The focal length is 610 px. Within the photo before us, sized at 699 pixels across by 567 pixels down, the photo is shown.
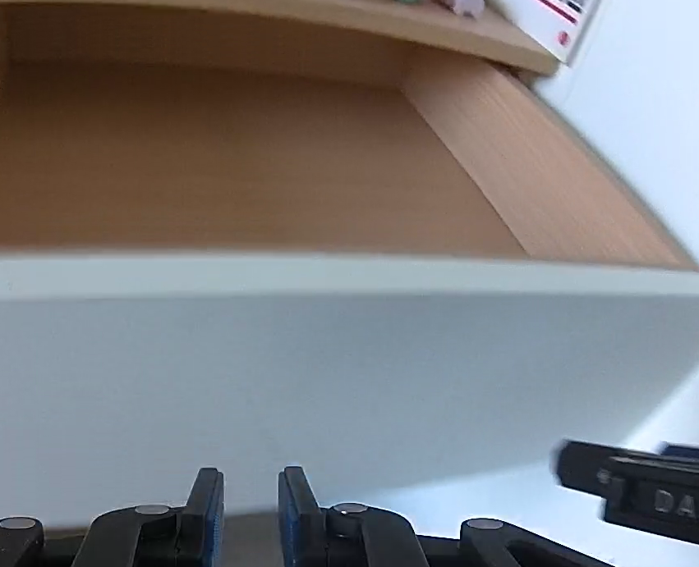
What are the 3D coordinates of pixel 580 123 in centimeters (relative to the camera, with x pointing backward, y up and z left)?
(-49.3, 13.8, -20.1)

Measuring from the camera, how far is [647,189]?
44.2cm

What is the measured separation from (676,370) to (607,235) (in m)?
0.117

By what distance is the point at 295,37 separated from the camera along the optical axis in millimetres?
570

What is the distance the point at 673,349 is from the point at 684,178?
5.64 inches

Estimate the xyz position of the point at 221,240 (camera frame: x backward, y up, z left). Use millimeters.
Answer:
(-391, 28, 82)

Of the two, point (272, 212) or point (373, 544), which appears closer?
point (373, 544)

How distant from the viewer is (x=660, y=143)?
0.428m

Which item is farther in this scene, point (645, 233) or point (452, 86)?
point (452, 86)

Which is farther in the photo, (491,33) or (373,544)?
(491,33)

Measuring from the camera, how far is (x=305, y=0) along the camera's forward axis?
1.258 ft

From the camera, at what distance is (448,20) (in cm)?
45.3

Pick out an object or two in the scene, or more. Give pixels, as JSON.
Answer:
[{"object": "wooden drawer", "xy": [246, 383]}]

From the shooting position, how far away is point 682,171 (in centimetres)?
40.9

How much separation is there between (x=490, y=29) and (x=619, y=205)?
18.0cm

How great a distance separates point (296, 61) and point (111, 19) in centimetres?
18.8

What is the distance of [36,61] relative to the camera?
489mm

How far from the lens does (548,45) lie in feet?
1.656
